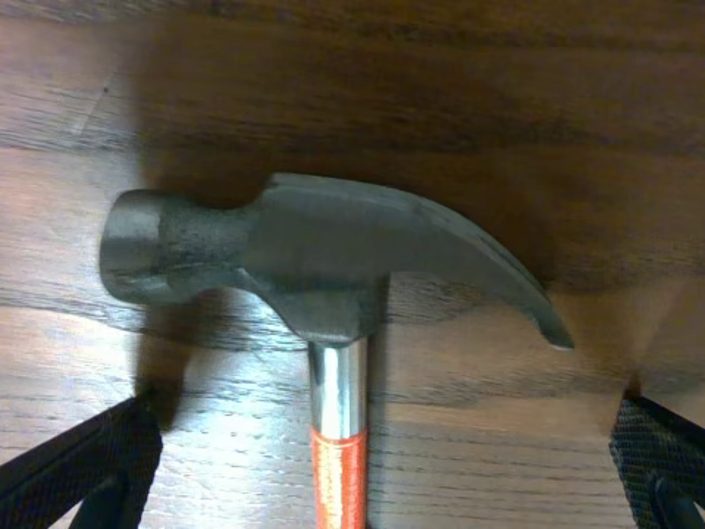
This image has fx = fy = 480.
(1) How far are the tips of the gripper jaws from the hammer in centimeters? A rough figure will do.
Solution: 5 cm
